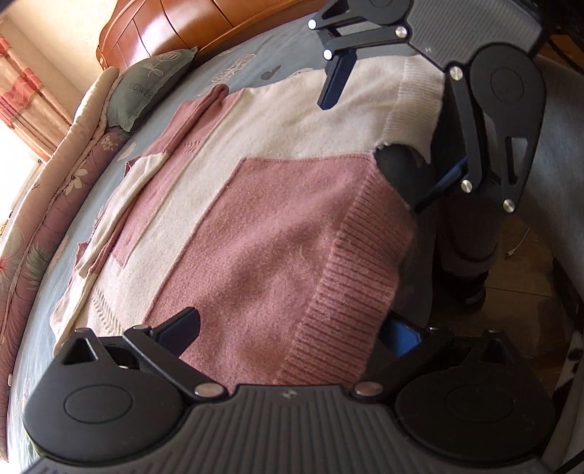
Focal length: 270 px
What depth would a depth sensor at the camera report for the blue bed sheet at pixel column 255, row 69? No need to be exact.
41 centimeters.
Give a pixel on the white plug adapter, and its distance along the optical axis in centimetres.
No white plug adapter visible.
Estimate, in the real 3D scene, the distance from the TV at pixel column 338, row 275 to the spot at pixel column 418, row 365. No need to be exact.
Not in this picture.
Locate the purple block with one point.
Not visible.
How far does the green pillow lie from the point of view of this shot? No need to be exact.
75 centimeters.
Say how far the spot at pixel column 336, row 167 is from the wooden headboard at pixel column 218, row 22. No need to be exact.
94 centimeters.
